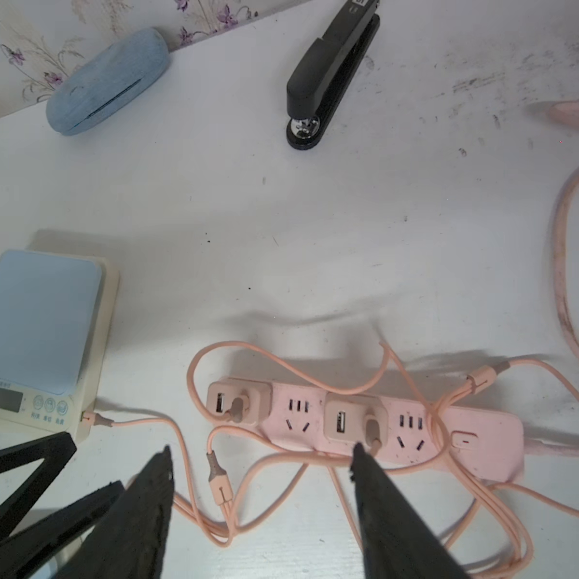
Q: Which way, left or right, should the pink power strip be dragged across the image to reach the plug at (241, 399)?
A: left
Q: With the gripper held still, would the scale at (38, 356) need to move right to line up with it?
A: yes
